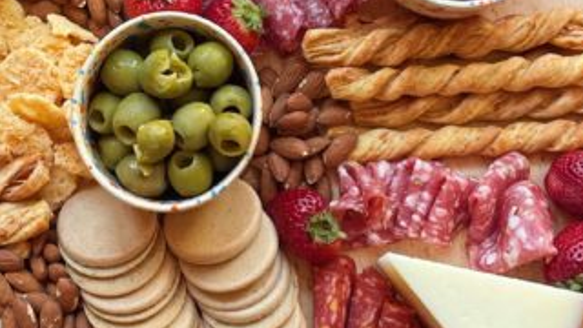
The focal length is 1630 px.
Checking: how far is the white cheese wedge seen at (492, 325) from my camera right now? Give it in metres. Tell me briefly.
Answer: Maybe 0.81 m.
What depth would a depth sensor at the camera report for the bowl of green olives seen at (166, 112)? Give it in metres. Tell me briefly.
Answer: Estimated at 0.79 m.
How far into the scene is the point at (392, 68), counting from the camera? Give it in metres. Tell me briefly.
Answer: Roughly 0.85 m from the viewpoint.
What's the z-distance of the breadstick seen at (463, 37) from the camera? Give it in metres. Answer in a sentence.
Answer: It's about 0.85 m away.
